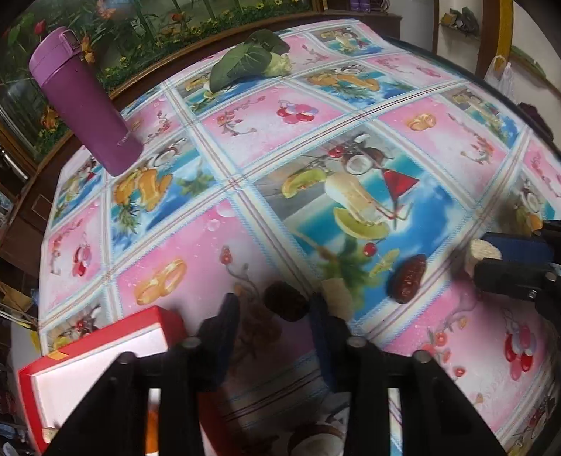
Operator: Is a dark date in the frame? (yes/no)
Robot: yes
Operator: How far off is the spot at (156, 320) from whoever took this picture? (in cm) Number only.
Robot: 11.8
